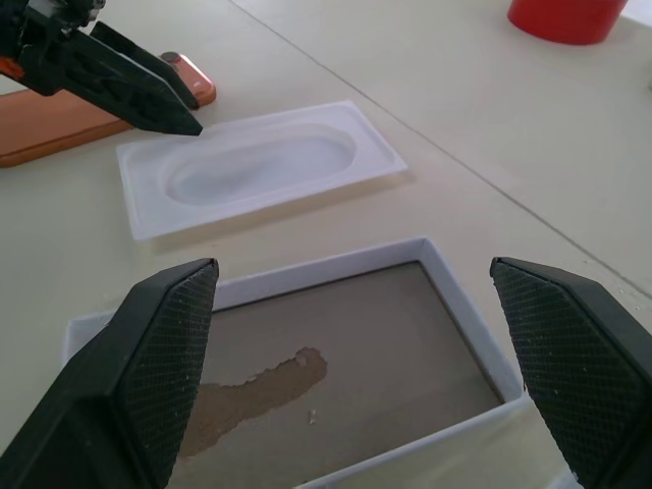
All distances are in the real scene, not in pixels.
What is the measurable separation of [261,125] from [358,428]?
0.227m

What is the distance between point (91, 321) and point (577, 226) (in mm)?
279

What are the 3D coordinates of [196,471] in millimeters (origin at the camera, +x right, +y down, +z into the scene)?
(-47, 86, 150)

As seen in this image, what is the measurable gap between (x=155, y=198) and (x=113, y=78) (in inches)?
2.82

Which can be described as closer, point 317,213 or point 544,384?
point 544,384

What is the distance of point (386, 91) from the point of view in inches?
13.87

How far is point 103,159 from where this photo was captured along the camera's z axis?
271 millimetres

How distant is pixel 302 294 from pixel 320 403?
0.186ft

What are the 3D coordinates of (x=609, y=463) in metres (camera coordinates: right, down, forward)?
(0.045, 0.034, 0.062)

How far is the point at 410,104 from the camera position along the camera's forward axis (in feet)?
1.111

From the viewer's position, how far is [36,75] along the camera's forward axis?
215 millimetres

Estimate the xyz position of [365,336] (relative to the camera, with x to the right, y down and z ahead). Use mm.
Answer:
(21, 44, 193)

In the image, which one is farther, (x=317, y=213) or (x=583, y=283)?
(x=317, y=213)

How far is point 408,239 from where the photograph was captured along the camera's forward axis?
0.732 feet

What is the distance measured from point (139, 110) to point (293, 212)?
0.390 feet

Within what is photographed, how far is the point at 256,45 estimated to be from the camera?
1.349 ft

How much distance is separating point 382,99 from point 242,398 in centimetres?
27.0

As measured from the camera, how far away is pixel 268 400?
170 millimetres

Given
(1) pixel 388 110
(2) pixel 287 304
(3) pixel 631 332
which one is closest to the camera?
(3) pixel 631 332

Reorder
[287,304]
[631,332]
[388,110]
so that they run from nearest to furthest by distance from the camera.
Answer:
[631,332] → [287,304] → [388,110]

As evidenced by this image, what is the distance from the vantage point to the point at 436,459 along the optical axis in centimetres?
15.4

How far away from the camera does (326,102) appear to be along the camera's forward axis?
335 mm
